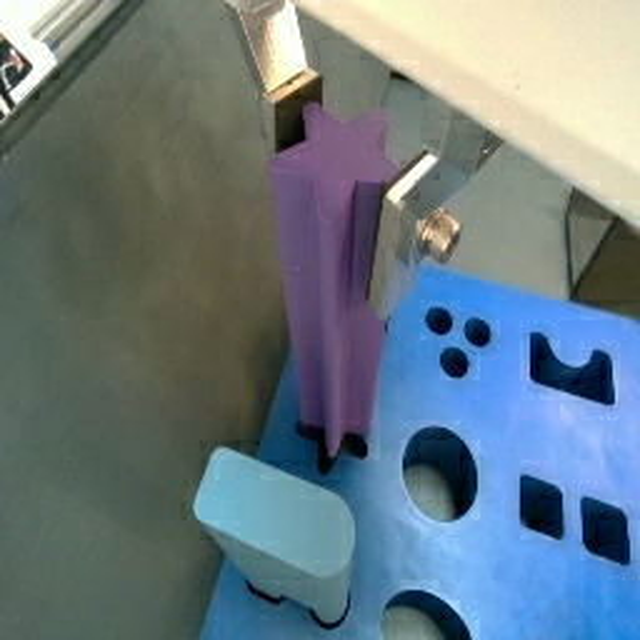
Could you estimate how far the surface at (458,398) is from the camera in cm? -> 24.9 centimeters
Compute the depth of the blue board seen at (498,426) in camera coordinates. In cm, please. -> 24.0 centimeters
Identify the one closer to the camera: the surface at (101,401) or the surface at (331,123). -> The surface at (331,123)
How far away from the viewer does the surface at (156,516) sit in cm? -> 22.0 centimeters
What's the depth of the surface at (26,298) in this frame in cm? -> 19.3 centimeters
